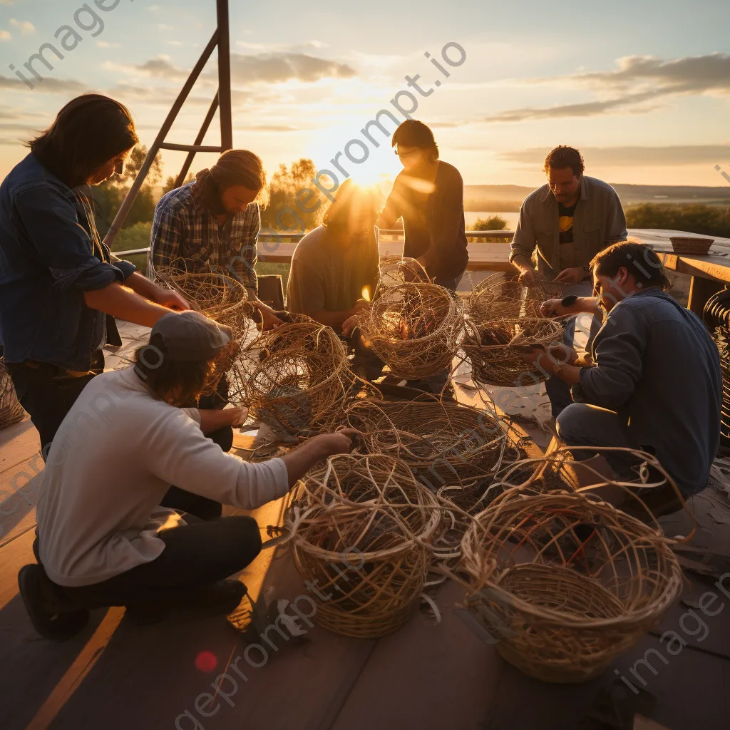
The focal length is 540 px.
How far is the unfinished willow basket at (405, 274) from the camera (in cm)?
336.9
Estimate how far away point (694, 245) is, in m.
4.016
